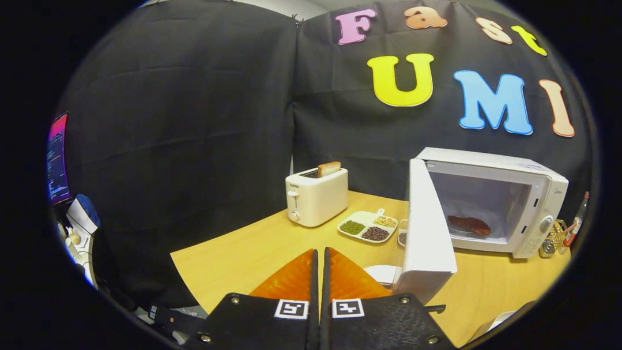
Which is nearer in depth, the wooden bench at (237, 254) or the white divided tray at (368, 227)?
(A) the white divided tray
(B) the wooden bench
B
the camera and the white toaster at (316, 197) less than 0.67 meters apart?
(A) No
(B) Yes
B
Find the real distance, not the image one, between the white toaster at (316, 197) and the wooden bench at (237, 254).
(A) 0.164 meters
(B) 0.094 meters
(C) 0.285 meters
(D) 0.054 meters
C
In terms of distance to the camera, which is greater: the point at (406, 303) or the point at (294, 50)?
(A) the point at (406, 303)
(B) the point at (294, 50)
B
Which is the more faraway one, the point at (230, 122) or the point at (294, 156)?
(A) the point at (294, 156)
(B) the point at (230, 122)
A
